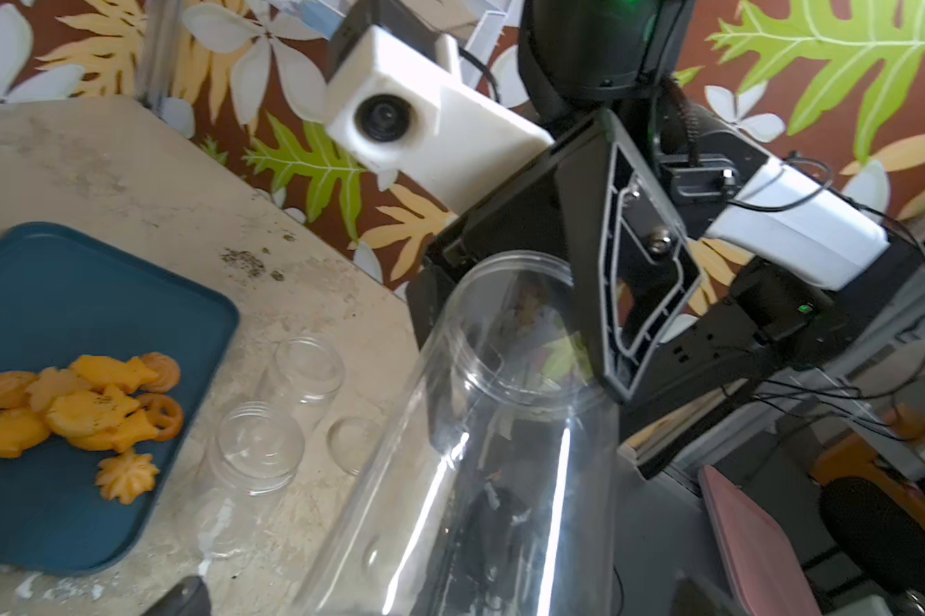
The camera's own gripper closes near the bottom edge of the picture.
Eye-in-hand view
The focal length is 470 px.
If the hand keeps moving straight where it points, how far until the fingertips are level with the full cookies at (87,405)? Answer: The full cookies at (87,405) is 24 centimeters ahead.
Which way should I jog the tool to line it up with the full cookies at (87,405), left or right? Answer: Going by the photo, left.
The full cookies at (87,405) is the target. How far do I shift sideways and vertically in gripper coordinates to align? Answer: It's 27 centimeters left and 12 centimeters down in the gripper's frame.
